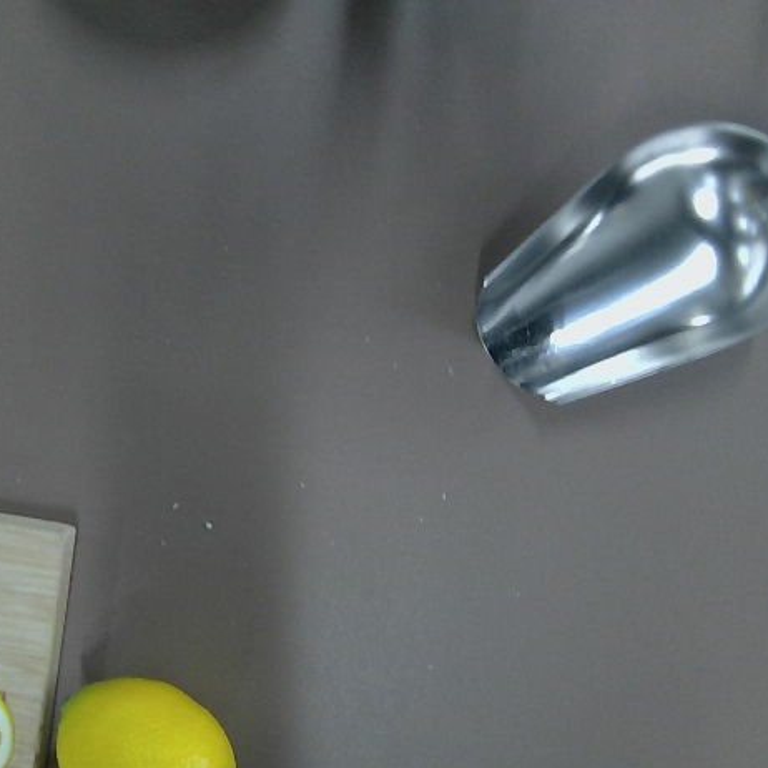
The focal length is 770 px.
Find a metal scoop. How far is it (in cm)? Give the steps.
Pixel: (654, 308)
Endpoints: (644, 143), (716, 349)
Apparent size = √((716 - 644)² + (349 - 143)²) = 218 px
Actual size ≈ 9.1 cm
Distance = focal length × actual size / apparent size = 770 × 9.1 / 218 = 32.1 cm
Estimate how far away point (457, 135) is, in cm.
35.6
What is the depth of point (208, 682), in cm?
38.4
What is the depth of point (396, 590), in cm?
37.5
